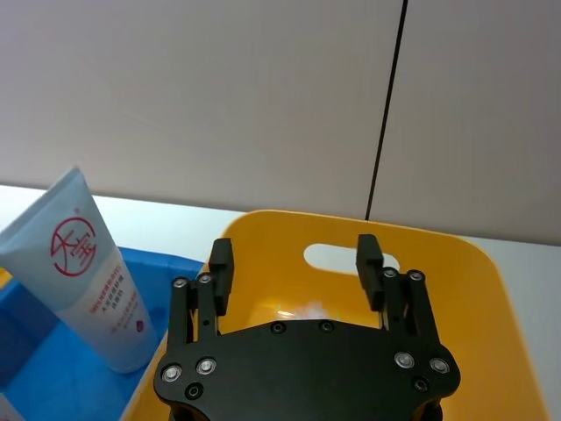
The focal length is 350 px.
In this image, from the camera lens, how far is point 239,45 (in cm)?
32.2

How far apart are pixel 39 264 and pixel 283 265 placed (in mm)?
173

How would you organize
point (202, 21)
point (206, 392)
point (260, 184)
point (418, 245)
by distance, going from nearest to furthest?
point (206, 392) → point (418, 245) → point (202, 21) → point (260, 184)

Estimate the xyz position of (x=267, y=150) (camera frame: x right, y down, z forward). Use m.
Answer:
(-0.016, -0.067, 0.394)

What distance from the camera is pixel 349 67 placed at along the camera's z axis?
0.317 metres

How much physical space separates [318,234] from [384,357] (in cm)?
15.5

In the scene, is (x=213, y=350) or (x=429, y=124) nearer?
(x=213, y=350)

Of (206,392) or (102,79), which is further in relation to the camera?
(102,79)

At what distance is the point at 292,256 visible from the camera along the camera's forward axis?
28.4 centimetres

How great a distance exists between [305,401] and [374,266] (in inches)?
3.25

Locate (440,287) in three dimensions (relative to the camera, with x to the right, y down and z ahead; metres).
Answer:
(0.121, 0.060, 0.262)

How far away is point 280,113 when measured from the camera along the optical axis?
361mm

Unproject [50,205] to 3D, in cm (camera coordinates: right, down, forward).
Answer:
(-13.1, -0.2, 19.3)

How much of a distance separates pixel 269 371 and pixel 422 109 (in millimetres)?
300

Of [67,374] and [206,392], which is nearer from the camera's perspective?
[206,392]

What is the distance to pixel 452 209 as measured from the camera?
393 millimetres

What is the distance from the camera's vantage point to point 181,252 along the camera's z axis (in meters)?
0.394

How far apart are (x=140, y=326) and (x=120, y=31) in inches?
10.93

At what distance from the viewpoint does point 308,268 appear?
289 mm

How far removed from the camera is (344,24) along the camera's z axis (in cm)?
29.5

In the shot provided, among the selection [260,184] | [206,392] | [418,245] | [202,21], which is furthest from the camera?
[260,184]

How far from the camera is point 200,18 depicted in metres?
0.312

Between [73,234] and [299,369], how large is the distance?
17.1 cm
